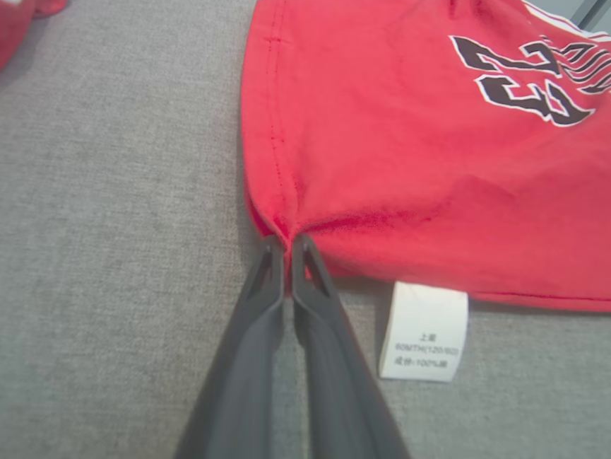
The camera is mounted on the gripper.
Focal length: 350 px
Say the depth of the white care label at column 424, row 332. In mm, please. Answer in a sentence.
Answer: The camera is separated from the white care label at column 424, row 332 by 114 millimeters.
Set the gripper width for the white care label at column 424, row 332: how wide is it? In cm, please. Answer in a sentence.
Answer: The breadth of the white care label at column 424, row 332 is about 2.8 centimeters.
